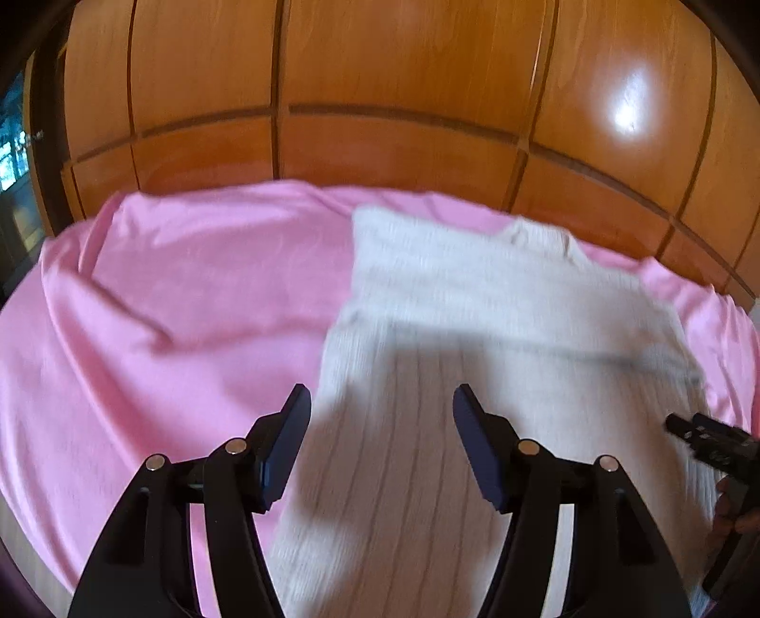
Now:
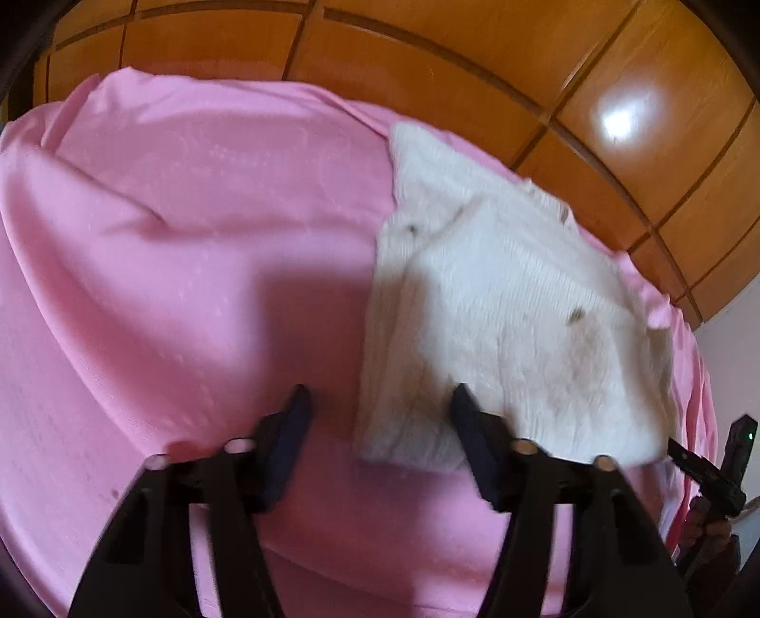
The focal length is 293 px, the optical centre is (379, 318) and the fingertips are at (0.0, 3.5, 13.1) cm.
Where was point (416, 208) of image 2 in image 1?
[358, 298]
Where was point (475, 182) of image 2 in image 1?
[434, 248]
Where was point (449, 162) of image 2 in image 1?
[407, 235]
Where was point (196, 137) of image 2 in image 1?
[195, 258]
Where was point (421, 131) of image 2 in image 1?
[377, 212]
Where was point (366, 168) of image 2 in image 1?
[330, 262]
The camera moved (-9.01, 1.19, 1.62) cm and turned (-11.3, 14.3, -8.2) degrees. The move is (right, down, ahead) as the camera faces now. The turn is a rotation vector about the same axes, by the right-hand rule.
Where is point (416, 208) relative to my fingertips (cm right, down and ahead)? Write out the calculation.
In image 1: (358, 298)
Lens distortion: small
Corrected for the turn = (358, 298) rotated by (11.3, -14.3, 8.2) degrees = (287, 227)
Parallax in x = 287 - 416 = -129 px
Pixels from centre = 287 - 379 = -92 px
Depth = (focal length * move right - pixels from centre * move ahead) / parallax = (293 * (-9.01) - (-92) * 1.62) / (-129) = (-2639.93 - (-149.04)) / (-129) = -2490.89 / (-129) = 19.3 cm
Right of the camera: about 2.6 cm
Down from the camera: about -7.7 cm
From the fingertips = (right, down, depth) - fingertips = (2.6, -7.7, 19.3) - (0.0, 3.5, 13.1) = (2.6, -11.2, 6.2) cm
Between the fingers? no
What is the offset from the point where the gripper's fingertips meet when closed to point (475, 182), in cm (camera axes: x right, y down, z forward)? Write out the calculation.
In image 1: (434, 248)
Lens distortion: too large to triangulate
Depth by eye: about 24.0 cm
Right of the camera: about 8.9 cm
Down from the camera: about -12.6 cm
From the fingertips = (right, down, depth) - fingertips = (8.9, -12.6, 24.0) - (0.0, 3.5, 13.1) = (8.9, -16.1, 10.9) cm
Between the fingers? no
